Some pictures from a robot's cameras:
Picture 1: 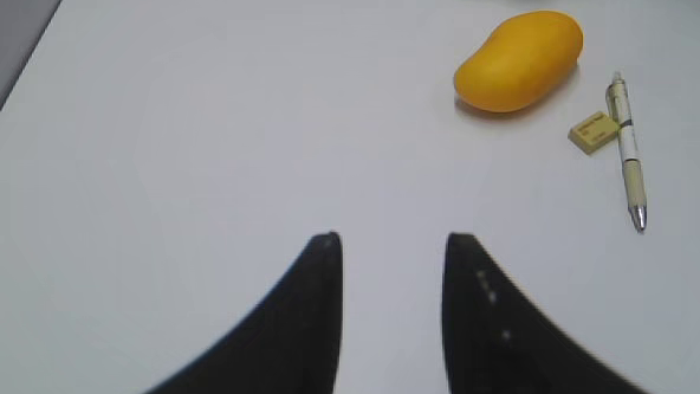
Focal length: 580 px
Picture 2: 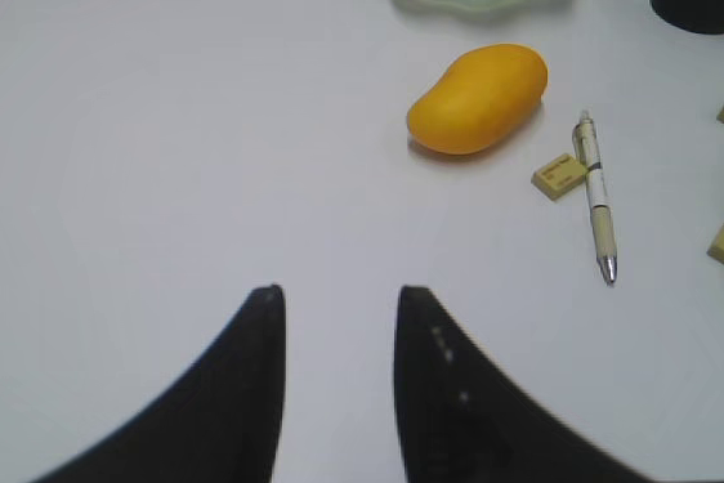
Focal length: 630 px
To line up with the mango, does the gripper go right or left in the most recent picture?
right
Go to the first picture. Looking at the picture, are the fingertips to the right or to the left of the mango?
left
